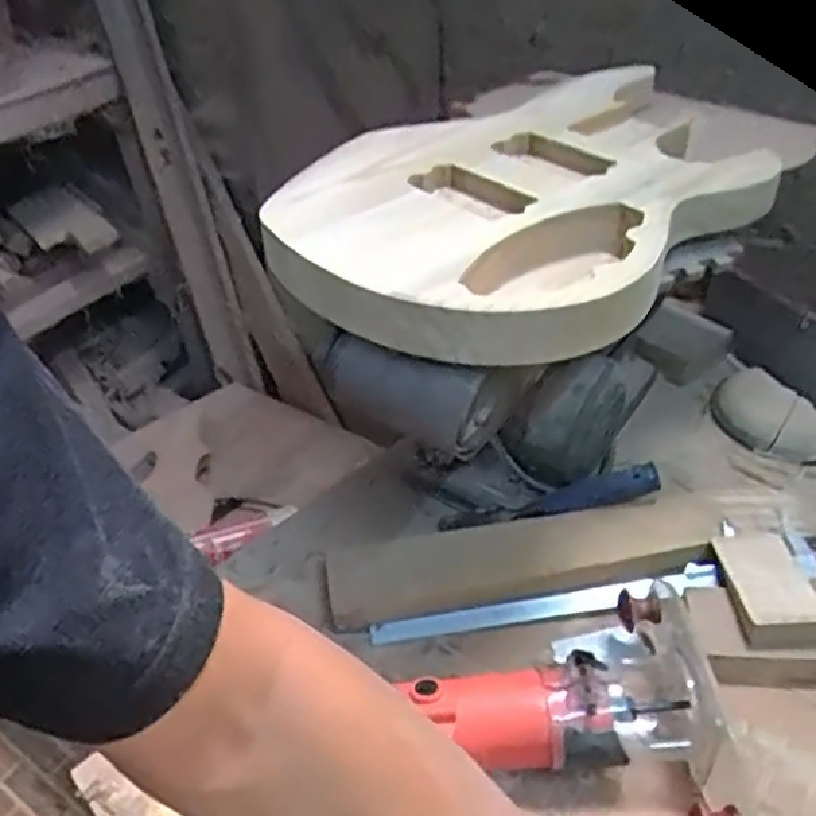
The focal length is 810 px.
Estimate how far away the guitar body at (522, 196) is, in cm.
64.3
